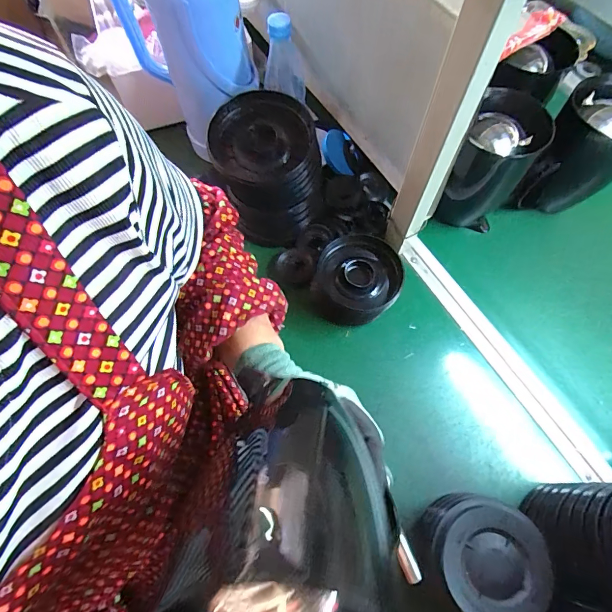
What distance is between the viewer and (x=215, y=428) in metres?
0.424

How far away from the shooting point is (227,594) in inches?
8.37

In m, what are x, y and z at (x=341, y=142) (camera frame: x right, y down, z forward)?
(0.062, -0.288, 0.675)

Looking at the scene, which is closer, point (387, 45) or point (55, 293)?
point (55, 293)

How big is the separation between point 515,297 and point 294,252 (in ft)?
1.213

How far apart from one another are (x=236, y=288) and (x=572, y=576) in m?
0.472

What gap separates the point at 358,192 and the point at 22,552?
625 millimetres

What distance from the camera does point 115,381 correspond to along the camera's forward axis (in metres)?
0.237

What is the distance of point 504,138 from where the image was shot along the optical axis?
1.772 feet

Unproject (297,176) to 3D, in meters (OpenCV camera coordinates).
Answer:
(-0.011, -0.173, 0.508)

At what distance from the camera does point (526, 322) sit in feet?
1.996

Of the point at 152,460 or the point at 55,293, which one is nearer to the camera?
the point at 55,293

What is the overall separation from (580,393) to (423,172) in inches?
15.71

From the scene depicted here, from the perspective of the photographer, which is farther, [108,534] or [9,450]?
[108,534]

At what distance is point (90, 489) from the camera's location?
246 mm

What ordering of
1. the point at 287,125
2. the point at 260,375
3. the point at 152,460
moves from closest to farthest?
the point at 152,460, the point at 260,375, the point at 287,125

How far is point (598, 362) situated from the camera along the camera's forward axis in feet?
1.906

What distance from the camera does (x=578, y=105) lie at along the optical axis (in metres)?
0.570

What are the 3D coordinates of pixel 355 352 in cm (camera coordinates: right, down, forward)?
(7.5, 7.2, 58.3)

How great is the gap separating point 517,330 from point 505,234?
17.9 cm

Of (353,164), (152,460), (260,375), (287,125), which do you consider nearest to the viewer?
(152,460)

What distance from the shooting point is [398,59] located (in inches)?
20.52

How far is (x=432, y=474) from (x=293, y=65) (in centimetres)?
70.6
